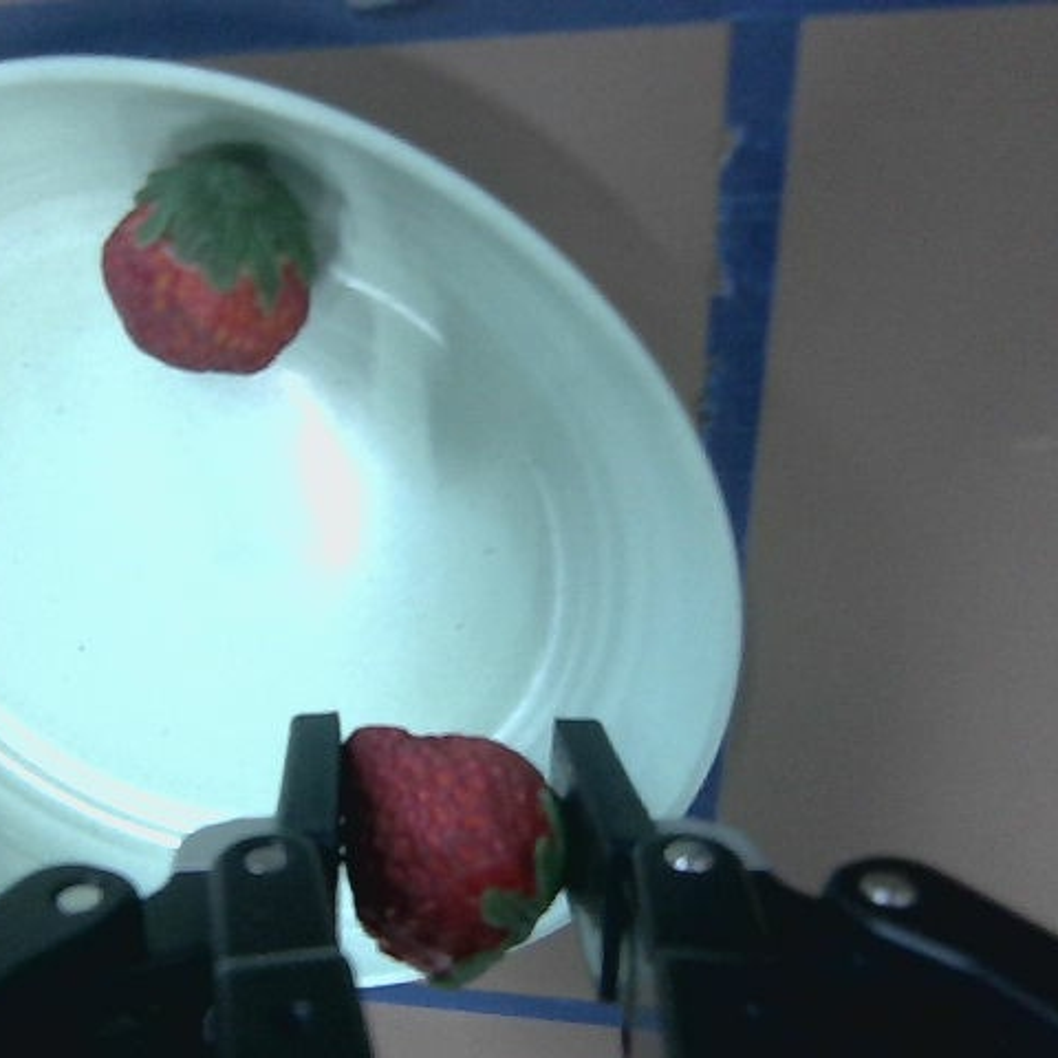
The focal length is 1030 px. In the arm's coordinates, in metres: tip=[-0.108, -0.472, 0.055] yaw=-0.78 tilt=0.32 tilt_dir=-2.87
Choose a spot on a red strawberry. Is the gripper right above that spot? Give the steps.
Red strawberry: at (450, 821)
Where the gripper would land: (451, 775)
Offset right in the image ≈ 0.002 m
Offset up in the image ≈ 0.012 m (measured in the arm's xy plane; from this camera angle, the point appears below the landing spot)
Image right, in the arm's axes = (cos(yaw), sin(yaw)) = (cos(-0.78), sin(-0.78)) = (0.711, -0.703)
Image up, in the arm's axes = (-sin(yaw), cos(yaw)) = (0.703, 0.711)
Move = offset right × image right + offset up × image up = 0.002 × (0.711, -0.703) + 0.012 × (0.703, 0.711) = (0.010, 0.007) m
Target = tip + move = (-0.108, -0.472) + (0.010, 0.007) = (-0.098, -0.465) m
Distance to move = √(0.010² + 0.007²) = 0.012 m
Lined up (within 0.02 m)? 0.012 < 0.02, so yes
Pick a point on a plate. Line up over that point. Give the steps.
Plate: at (34, 578)
Where the gripper would land: (451, 775)
Offset right in the image ≈ -0.093 m
Offset up in the image ≈ 0.001 m
Image right, in the arm's axes = (cos(yaw), sin(yaw)) = (cos(-0.78), sin(-0.78)) = (0.711, -0.703)
Image up, in the arm's axes = (-sin(yaw), cos(yaw)) = (0.703, 0.711)
Move = offset right × image right + offset up × image up = -0.093 × (0.711, -0.703) + 0.001 × (0.703, 0.711) = (-0.065, 0.066) m
Target = tip + move = (-0.108, -0.472) + (-0.065, 0.066) = (-0.173, -0.406) m
Distance to move = √((-0.065)² + 0.066²) = 0.093 m
Lined up before moving (within 0.02 m)? 0.093 ≥ 0.02, so no
